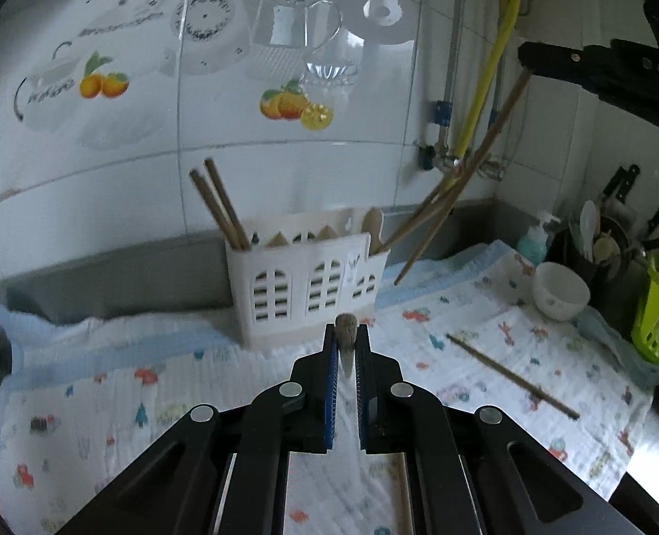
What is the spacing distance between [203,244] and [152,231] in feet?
0.239

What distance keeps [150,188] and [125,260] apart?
94 mm

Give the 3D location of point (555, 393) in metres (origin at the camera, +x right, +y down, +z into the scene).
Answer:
(0.297, 0.173, 0.270)

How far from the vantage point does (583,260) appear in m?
0.403

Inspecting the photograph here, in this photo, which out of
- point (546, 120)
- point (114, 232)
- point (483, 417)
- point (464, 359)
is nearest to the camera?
point (483, 417)

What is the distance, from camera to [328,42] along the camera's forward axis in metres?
0.284

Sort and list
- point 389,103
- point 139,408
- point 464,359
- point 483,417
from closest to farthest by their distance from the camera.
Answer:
point 483,417, point 139,408, point 464,359, point 389,103

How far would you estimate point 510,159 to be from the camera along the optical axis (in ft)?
1.762

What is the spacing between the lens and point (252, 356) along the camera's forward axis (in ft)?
1.071

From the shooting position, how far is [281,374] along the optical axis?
308mm

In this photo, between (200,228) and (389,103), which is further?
(389,103)

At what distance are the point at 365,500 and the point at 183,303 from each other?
0.318 m

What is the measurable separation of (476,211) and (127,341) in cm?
67.5

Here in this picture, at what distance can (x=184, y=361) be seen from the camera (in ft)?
0.994

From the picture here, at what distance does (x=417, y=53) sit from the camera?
33.9 cm

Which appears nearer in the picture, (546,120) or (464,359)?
(464,359)

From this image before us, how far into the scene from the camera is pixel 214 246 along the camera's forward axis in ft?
1.119

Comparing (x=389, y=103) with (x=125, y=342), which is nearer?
(x=125, y=342)

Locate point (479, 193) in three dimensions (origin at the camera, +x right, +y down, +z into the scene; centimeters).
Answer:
(33.6, -16.6, 57.0)

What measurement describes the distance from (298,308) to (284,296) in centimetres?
2.8

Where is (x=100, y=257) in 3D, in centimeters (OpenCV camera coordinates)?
(-28.8, -1.0, 27.7)

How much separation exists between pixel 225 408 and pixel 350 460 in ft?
0.446

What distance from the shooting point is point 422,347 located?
0.356 m
